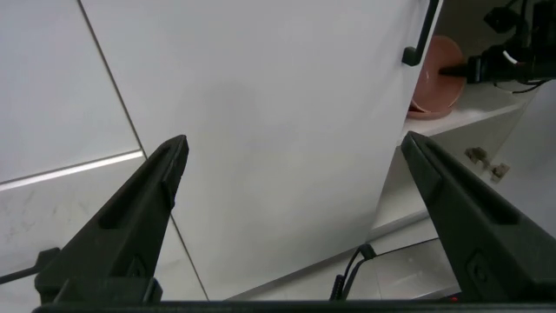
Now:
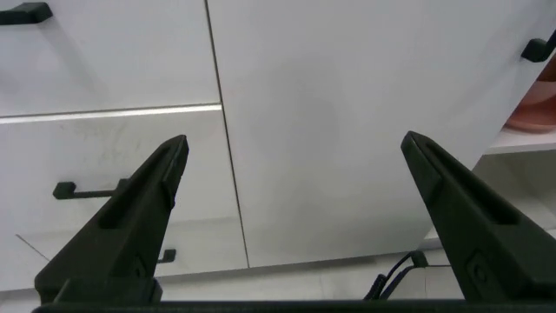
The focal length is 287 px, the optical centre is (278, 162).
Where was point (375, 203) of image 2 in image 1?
[317, 209]
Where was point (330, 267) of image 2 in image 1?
[292, 280]
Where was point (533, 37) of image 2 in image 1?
[406, 46]
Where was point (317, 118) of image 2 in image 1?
[242, 145]
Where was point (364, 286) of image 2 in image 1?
[327, 289]
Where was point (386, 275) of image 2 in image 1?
[343, 274]
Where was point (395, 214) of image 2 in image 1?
[337, 215]
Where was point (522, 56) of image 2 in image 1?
[402, 61]
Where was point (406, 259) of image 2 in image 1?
[356, 255]
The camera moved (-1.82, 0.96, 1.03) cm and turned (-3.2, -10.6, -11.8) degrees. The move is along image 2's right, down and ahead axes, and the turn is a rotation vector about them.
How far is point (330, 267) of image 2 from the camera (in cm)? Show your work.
In image 1: (292, 280)
Lens distortion: small
With the camera's turn undone = (292, 280) rotated by (3.2, 10.6, 11.8) degrees = (322, 270)
Shift in x = 322 - 330 = -8 px, too small to triangulate
Depth by eye ~ 72.7 cm
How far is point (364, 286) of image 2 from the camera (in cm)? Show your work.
In image 1: (327, 289)
Lens distortion: small
With the camera's turn undone = (327, 289) rotated by (3.2, 10.6, 11.8) degrees = (355, 288)
Shift in x = 355 - 364 = -9 px, too small to triangulate
Depth by eye ~ 69.8 cm
